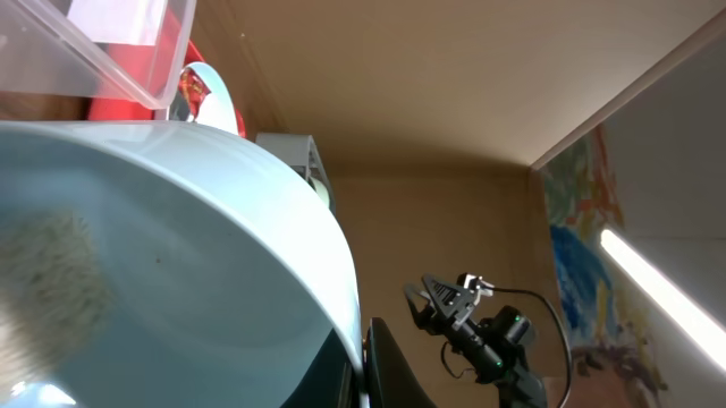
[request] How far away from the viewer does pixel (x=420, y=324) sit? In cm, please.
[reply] 68.5 centimetres.
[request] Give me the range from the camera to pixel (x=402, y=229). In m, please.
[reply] 1.192 metres.
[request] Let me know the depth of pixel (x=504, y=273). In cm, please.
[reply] 113.4 centimetres.
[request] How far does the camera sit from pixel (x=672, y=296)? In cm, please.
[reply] 174.7 centimetres.
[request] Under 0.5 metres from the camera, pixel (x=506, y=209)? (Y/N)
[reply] N.
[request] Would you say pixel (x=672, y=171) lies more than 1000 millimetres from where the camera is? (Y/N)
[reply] Y.
